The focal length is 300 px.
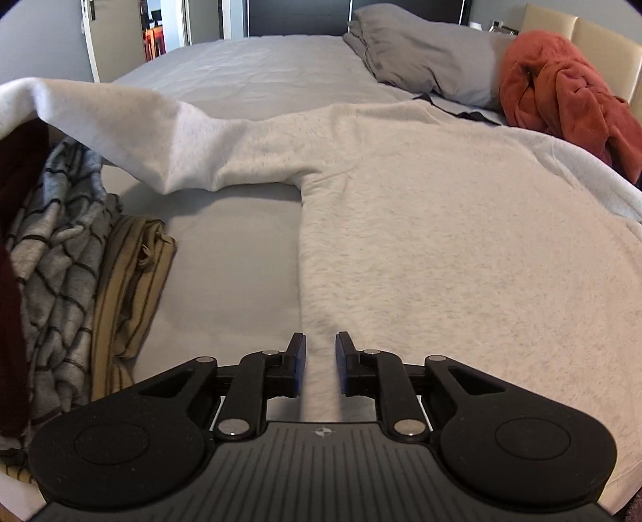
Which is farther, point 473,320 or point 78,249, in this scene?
point 473,320

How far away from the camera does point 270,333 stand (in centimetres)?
20.2

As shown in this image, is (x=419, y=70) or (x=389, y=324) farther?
(x=419, y=70)

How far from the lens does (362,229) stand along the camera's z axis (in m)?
0.247

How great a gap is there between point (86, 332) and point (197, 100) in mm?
515

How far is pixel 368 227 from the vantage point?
0.250 meters

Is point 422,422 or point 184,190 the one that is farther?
point 184,190

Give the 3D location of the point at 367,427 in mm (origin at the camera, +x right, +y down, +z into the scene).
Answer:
(10, 36, 62)

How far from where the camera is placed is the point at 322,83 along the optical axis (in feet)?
1.820

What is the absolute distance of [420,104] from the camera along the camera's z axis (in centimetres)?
41.0

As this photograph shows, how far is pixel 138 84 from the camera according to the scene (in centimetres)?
62.4

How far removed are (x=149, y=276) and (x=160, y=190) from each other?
8.1cm

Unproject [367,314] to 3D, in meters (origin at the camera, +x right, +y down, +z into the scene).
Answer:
(0.029, 0.030, 0.199)

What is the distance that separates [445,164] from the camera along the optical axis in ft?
1.129

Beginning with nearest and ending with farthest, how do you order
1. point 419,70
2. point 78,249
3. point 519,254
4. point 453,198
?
point 78,249, point 519,254, point 453,198, point 419,70

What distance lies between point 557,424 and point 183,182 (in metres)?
0.292

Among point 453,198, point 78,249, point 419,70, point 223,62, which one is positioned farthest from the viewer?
point 223,62

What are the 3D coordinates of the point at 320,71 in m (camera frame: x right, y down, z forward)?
(-0.006, -0.492, 0.629)

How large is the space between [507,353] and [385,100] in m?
0.501

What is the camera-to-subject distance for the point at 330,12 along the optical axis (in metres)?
1.674

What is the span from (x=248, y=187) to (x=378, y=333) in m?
0.202

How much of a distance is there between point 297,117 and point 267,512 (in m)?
0.378

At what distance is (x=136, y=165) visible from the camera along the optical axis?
0.633 ft
